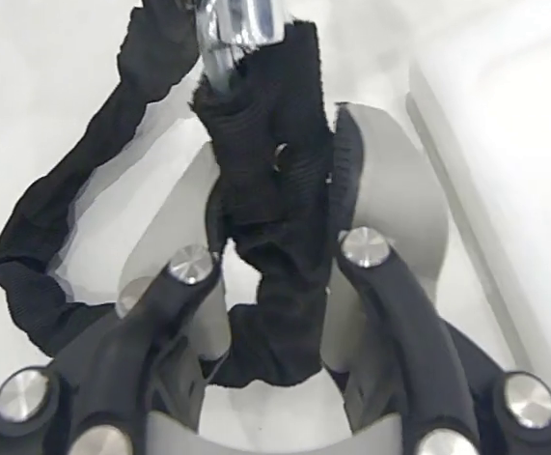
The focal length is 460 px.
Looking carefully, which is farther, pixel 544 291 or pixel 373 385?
pixel 544 291

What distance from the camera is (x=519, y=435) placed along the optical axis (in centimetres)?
6.9

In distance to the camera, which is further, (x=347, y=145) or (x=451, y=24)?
(x=451, y=24)

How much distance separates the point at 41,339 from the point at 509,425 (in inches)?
8.32

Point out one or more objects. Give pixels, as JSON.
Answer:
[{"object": "black fabric-covered chain", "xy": [271, 196]}]

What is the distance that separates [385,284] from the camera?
0.274ft

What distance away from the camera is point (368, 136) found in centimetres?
10.7

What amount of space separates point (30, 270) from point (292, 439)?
147 millimetres

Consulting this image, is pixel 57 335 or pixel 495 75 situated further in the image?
pixel 57 335

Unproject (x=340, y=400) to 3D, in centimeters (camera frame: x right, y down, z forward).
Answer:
(2.6, 7.2, 20.5)

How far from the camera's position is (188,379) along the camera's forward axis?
0.09m

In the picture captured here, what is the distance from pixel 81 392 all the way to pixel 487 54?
0.17 m

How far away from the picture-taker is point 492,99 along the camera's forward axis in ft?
0.53

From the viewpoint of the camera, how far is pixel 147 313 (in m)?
0.08

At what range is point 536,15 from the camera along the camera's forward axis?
6.21 inches

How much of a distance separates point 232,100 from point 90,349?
0.177 feet

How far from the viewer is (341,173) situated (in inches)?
4.08

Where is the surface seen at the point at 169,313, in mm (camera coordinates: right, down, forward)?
(-19, 15, 84)
